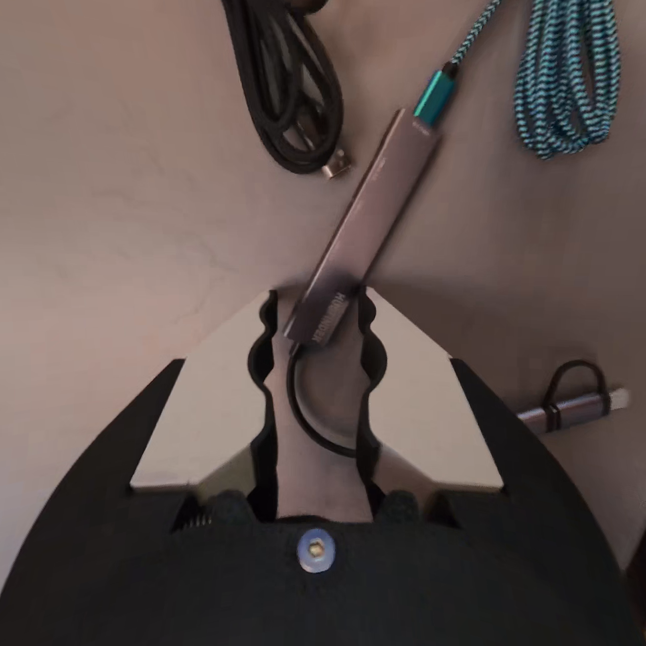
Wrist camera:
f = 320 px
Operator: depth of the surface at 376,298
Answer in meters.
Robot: 0.122 meters
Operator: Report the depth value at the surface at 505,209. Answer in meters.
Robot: 0.145 meters
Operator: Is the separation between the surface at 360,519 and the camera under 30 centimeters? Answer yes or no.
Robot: yes
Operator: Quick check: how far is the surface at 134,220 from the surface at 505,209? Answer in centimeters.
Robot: 16.7 centimeters
